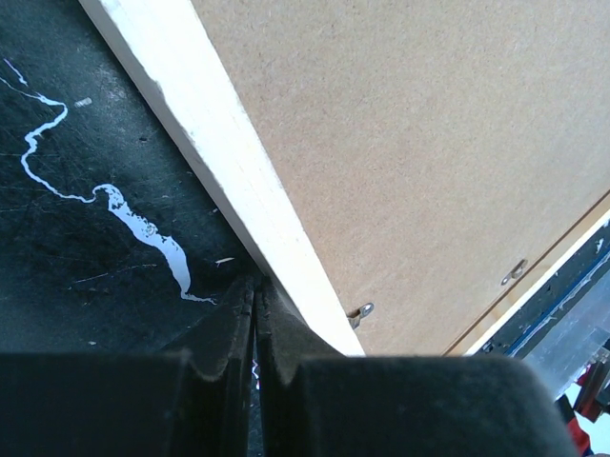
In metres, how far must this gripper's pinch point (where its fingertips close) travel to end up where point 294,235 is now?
0.02

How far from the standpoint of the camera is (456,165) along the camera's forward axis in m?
0.20

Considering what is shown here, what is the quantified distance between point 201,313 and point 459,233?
155mm

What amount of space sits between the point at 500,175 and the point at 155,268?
0.19 m

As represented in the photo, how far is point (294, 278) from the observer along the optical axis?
16.0 centimetres

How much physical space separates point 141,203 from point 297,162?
0.05 metres

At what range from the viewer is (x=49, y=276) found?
0.10 m

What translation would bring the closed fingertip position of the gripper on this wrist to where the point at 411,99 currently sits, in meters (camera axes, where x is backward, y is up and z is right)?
(-0.008, 0.067, 0.058)

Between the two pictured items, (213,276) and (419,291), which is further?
(419,291)

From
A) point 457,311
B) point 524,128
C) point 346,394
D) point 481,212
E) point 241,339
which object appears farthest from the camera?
point 457,311

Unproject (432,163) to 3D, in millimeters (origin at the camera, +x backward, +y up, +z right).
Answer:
(-185, 28, 54)

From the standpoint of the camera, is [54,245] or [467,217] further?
[467,217]

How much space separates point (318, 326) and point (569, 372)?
0.74m

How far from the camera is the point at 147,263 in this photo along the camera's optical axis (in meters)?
0.12

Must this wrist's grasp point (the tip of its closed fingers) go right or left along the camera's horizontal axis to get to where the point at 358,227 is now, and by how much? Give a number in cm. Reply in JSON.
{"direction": "right", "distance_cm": 4.1}

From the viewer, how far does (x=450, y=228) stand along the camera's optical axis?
8.87 inches

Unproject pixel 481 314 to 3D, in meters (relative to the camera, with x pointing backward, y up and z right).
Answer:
(-0.326, -0.065, 0.133)

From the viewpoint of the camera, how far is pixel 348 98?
0.451ft

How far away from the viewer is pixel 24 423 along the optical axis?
28mm

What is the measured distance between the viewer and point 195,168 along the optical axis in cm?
11.3

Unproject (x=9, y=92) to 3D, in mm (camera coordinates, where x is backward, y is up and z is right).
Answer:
(-78, 28, -60)

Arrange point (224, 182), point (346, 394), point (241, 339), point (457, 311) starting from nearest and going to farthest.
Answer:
point (346, 394), point (241, 339), point (224, 182), point (457, 311)

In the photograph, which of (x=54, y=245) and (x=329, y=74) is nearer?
(x=54, y=245)

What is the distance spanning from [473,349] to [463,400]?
1.070 feet

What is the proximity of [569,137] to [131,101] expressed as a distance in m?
0.25

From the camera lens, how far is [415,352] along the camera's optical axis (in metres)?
0.29

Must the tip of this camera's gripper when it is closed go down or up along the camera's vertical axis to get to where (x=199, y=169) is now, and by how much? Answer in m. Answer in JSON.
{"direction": "up", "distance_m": 0.036}
